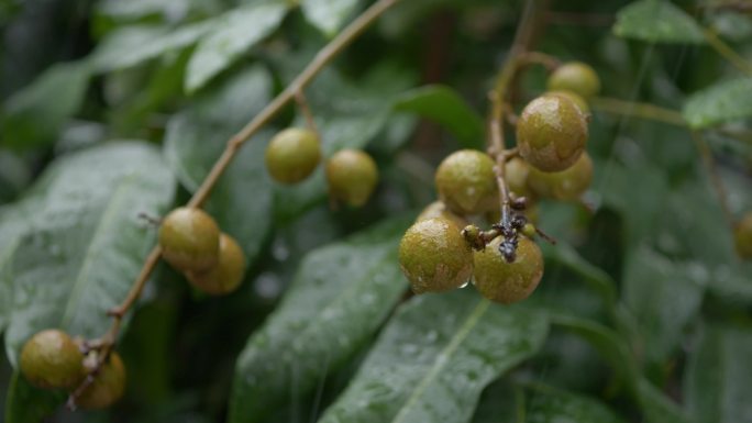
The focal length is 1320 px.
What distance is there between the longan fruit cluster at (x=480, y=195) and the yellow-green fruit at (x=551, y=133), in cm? 2.8 cm
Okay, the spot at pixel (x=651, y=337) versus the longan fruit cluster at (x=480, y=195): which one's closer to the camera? the longan fruit cluster at (x=480, y=195)
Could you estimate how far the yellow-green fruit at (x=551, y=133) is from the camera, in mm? 360 mm
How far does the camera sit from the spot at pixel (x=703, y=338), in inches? 19.7 in
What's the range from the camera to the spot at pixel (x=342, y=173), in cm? 43.3 cm
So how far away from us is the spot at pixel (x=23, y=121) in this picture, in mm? 548 mm
